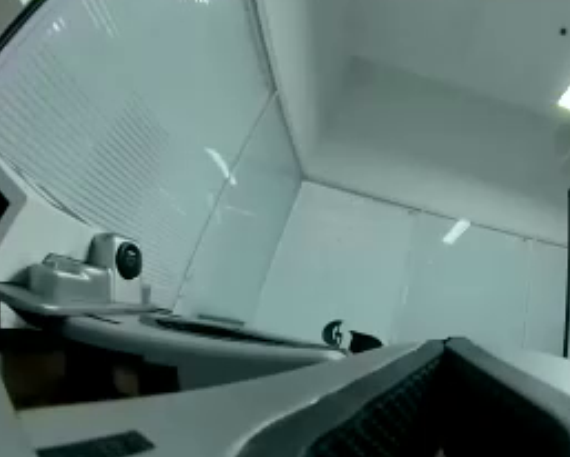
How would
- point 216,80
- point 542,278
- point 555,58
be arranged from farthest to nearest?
point 542,278, point 555,58, point 216,80

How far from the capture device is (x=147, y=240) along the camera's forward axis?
61.19 inches

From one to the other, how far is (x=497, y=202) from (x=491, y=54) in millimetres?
1485

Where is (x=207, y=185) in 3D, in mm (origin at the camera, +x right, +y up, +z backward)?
(-406, 216, -1871)

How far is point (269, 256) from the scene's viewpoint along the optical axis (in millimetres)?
3049

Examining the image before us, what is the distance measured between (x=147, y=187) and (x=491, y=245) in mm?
2775

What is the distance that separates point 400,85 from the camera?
129.05 inches

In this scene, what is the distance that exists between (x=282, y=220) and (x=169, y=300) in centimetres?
149.1

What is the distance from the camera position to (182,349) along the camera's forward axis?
0.352 ft

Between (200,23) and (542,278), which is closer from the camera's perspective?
(200,23)

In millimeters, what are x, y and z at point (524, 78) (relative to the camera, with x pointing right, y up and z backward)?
(2199, 1465, -2445)

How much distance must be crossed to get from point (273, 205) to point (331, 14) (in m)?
1.575

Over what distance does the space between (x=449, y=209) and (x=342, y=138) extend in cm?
126.6

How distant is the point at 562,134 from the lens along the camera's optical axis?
275.1 centimetres

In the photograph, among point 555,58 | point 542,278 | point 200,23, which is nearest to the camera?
point 200,23

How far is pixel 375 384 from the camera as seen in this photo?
82 millimetres

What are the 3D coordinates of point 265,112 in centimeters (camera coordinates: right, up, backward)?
(-15.6, 73.0, -218.6)

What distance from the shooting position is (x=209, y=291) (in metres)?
2.203

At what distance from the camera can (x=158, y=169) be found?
1484 mm

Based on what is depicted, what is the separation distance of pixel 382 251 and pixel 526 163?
5.948 feet

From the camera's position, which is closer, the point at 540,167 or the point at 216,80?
the point at 216,80

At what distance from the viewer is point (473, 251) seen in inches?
109.23

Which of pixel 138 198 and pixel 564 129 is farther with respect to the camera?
pixel 564 129
